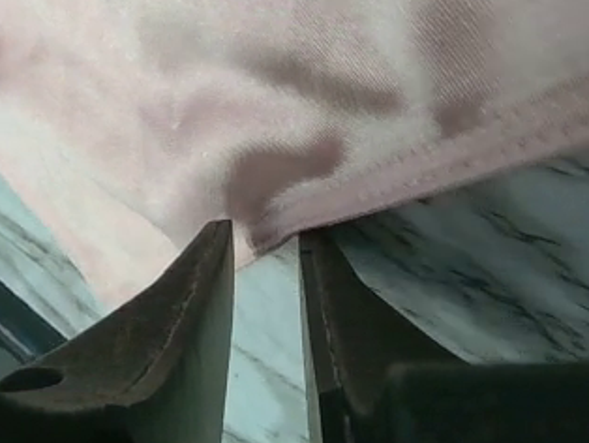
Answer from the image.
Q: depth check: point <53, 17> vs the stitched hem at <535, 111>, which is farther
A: Point <53, 17>.
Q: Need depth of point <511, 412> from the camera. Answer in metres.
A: ~0.034 m.
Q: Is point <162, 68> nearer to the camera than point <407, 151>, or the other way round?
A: Point <407, 151>.
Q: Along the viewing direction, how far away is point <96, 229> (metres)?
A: ~0.224 m.
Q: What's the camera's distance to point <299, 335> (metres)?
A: ~0.192 m.
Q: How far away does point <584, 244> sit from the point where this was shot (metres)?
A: ~0.106 m.
